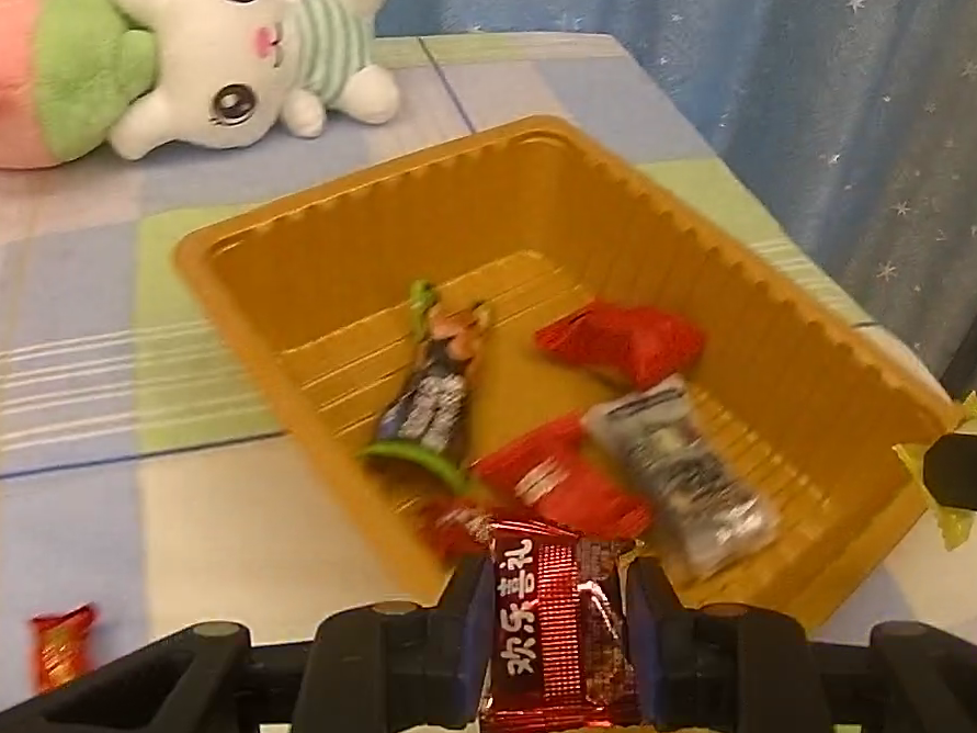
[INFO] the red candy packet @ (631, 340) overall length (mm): 63
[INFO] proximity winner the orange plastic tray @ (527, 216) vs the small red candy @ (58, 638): small red candy
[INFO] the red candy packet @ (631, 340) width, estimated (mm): 29
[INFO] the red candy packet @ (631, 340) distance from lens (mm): 351
